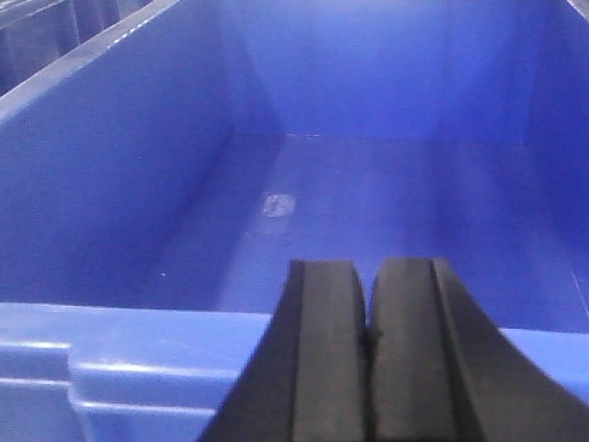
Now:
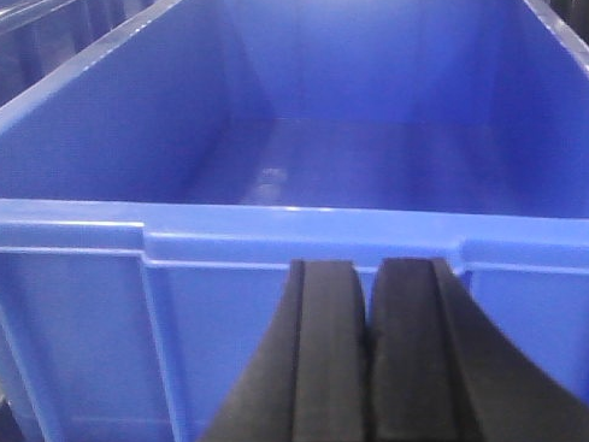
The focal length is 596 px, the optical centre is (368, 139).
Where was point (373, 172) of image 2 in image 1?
[394, 200]
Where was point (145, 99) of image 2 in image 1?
[127, 120]
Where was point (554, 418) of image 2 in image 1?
on the gripper
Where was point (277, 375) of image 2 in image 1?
on the gripper
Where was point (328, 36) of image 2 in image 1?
[342, 43]
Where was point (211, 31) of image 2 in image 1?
[211, 38]
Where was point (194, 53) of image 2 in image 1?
[190, 63]
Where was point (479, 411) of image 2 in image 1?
on the gripper
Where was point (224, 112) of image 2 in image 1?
[226, 127]
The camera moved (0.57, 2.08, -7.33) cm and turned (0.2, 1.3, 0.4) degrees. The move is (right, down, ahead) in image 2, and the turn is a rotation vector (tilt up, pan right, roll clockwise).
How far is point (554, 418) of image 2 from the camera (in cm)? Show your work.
Match in image 1: it moves with the camera, so can't triangulate
Estimated depth ≈ 6.9 cm
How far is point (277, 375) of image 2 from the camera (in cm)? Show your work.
Match in image 1: it moves with the camera, so can't triangulate
Estimated depth ≈ 8.0 cm
